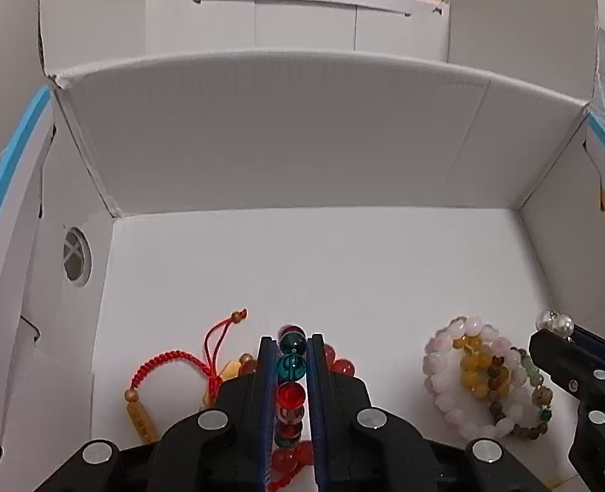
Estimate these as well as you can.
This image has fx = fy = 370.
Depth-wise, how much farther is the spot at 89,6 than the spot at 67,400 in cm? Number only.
2.9

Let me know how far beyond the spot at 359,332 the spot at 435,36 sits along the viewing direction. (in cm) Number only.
15.3

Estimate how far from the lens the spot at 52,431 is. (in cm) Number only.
12.9

